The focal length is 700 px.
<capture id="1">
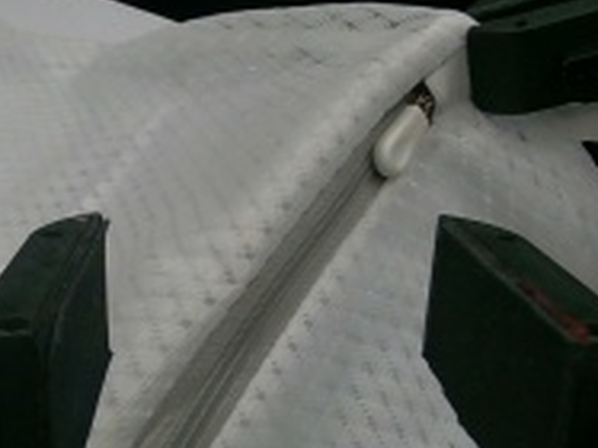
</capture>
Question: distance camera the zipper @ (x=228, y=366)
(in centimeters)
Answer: 13.7 centimeters

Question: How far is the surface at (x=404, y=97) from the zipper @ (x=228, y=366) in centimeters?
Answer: 7.9 centimeters

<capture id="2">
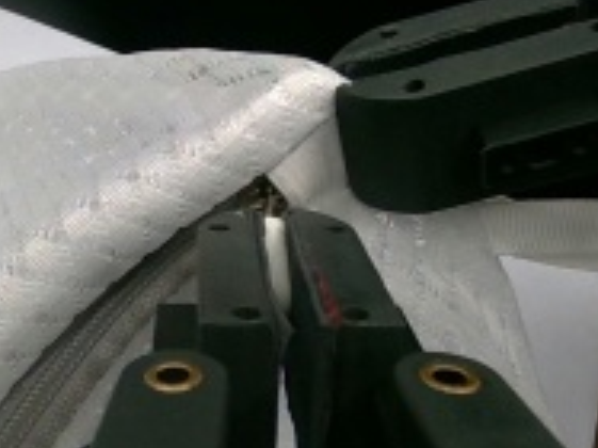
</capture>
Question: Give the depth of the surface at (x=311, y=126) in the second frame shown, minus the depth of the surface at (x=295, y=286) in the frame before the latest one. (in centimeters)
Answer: -5.1 centimeters

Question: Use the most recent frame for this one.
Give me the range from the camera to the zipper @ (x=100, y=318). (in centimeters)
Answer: 10.1 centimeters

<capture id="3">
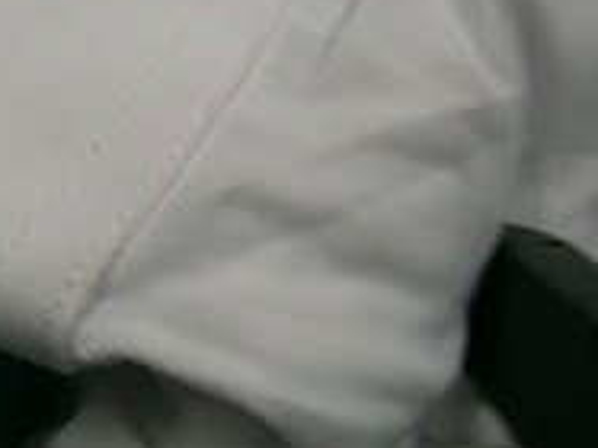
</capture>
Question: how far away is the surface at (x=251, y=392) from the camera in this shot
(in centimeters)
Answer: 6.9 centimeters

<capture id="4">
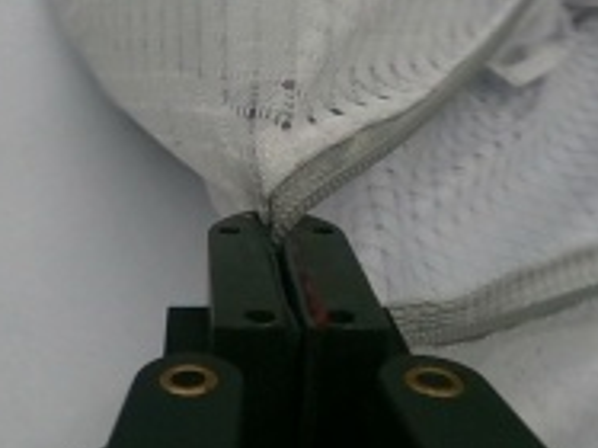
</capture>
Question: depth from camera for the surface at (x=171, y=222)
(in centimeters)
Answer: 18.8 centimeters

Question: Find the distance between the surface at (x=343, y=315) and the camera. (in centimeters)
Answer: 8.4 centimeters

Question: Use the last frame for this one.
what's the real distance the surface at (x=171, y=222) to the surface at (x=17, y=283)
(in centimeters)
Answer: 4.4 centimeters

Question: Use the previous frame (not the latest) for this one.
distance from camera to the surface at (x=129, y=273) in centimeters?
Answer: 7.0 centimeters

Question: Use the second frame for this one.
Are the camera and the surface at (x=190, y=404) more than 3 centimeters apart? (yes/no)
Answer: Yes

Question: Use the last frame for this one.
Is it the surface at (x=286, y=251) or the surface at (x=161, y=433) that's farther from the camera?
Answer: The surface at (x=286, y=251)

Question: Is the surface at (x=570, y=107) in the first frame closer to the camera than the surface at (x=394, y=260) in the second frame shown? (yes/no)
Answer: No

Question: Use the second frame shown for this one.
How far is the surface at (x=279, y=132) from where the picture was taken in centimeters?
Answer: 10.2 centimeters

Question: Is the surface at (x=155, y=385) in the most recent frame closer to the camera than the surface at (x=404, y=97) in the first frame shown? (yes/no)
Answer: Yes

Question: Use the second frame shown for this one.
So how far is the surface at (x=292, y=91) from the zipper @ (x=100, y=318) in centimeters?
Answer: 4.4 centimeters

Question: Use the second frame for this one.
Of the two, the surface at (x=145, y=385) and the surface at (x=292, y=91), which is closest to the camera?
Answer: The surface at (x=145, y=385)

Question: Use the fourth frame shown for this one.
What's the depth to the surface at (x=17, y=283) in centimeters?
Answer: 17.1 centimeters

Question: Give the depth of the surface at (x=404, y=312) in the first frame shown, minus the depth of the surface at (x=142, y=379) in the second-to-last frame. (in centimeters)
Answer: 9.6 centimeters

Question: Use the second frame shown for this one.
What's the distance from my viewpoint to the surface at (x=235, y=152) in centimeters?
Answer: 10.0 centimeters

